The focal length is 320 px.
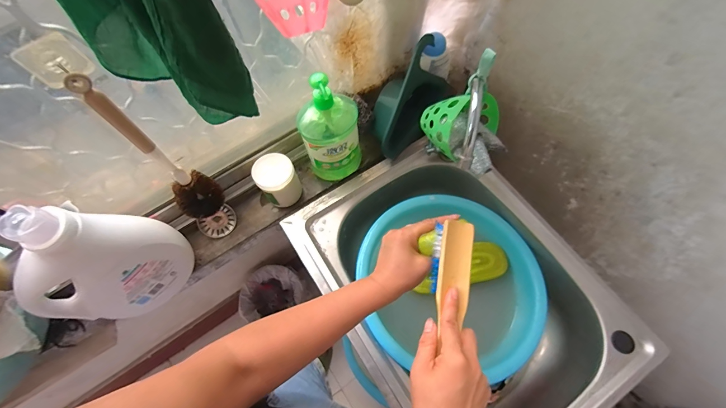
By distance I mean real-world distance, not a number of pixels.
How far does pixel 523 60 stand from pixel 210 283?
3.497ft

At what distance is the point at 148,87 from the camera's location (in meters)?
0.58

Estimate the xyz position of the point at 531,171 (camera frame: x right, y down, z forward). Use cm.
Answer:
(42.8, -8.3, 82.2)

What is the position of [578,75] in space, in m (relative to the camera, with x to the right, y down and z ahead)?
(0.392, -0.234, 0.591)

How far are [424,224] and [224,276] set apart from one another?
0.87 m

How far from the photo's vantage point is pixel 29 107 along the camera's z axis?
1.721 ft

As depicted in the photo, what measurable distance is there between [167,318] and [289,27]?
3.306ft

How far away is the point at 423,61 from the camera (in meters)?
0.70

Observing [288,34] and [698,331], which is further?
[698,331]

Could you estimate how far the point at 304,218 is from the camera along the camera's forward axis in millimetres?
688

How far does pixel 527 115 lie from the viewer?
2.390ft

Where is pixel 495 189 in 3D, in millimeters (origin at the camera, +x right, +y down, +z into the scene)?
(287, -31, 704)

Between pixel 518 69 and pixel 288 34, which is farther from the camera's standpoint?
pixel 518 69

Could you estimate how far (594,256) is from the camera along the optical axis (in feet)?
2.65

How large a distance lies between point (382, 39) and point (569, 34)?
0.33m

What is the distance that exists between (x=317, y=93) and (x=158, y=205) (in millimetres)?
385

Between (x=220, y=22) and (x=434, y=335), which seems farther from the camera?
(x=434, y=335)

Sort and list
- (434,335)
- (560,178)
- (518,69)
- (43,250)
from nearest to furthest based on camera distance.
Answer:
(434,335) < (43,250) < (518,69) < (560,178)

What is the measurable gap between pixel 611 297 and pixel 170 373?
0.71m

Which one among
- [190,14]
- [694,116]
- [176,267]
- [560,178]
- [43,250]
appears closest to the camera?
[190,14]

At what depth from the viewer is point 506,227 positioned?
0.72 metres

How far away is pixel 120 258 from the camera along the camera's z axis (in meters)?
0.50

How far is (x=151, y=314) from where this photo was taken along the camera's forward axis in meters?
0.98
